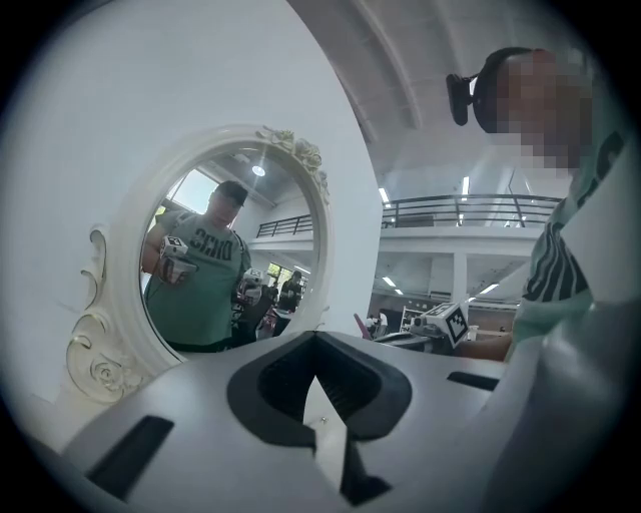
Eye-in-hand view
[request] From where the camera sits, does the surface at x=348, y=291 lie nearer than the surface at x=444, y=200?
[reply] yes
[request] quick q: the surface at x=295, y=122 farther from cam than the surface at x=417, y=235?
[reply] no
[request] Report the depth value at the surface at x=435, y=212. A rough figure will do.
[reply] 2.8 m
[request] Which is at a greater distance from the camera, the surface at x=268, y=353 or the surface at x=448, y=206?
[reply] the surface at x=448, y=206
